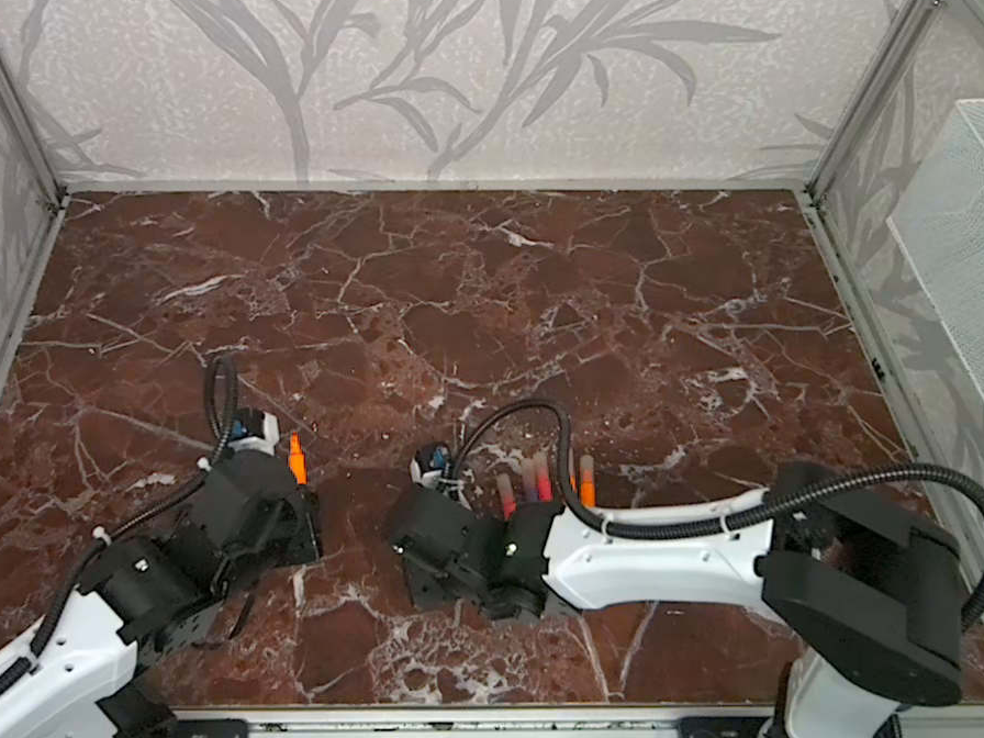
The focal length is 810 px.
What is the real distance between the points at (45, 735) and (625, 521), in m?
0.457
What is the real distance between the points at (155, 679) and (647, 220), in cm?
87.1
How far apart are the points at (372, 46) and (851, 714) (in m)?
0.880
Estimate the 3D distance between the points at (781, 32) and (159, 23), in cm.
83.0
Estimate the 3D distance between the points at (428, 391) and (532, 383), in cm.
13.1
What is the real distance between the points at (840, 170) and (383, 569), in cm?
89.9
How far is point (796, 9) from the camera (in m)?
1.055
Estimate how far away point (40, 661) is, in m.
0.511
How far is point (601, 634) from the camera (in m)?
0.829
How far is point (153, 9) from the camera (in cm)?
104.9
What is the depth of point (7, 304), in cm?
116.1
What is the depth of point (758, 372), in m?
1.034
